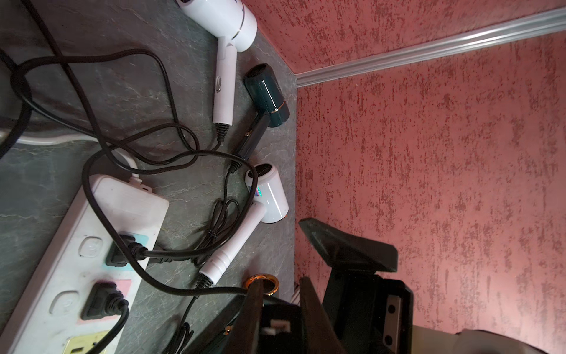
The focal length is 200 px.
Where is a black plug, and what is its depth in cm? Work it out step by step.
Position in the image: (105, 301)
Endpoints: (101, 282), (105, 316)
Size in pixels = √((105 − 101)² + (316 − 282)²) = 34 px
Real size ≈ 2.9 cm
Depth = focal length × real size ÷ size in pixels = 200 × 2.9 ÷ 34 = 17.1 cm
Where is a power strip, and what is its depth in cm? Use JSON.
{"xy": [46, 327], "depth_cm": 15.5}
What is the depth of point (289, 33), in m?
0.529
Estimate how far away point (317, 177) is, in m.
0.733
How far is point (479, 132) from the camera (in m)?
0.538
